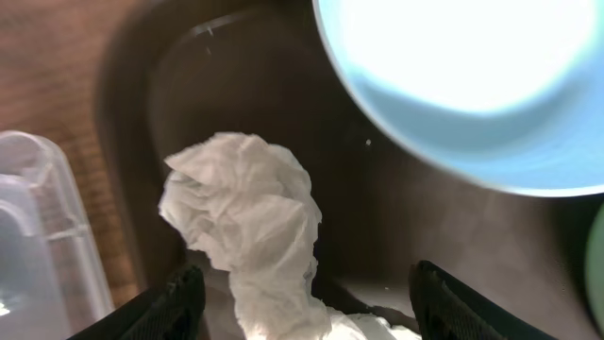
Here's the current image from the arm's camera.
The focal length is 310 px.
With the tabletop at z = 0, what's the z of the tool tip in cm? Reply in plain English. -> I'd estimate 2.4 cm.
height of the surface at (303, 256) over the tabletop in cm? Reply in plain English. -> Its height is 2.2 cm.
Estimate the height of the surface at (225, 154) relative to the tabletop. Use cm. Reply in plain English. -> It's 2.5 cm up.
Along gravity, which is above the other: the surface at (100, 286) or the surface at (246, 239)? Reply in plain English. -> It's the surface at (246, 239).
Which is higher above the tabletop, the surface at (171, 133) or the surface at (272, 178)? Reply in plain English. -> It's the surface at (272, 178).
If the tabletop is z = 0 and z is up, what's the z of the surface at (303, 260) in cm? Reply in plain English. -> It's 2.2 cm up.
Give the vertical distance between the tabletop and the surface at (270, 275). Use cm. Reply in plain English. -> It's 2.1 cm up.
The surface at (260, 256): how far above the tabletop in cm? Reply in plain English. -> It's 2.2 cm up.
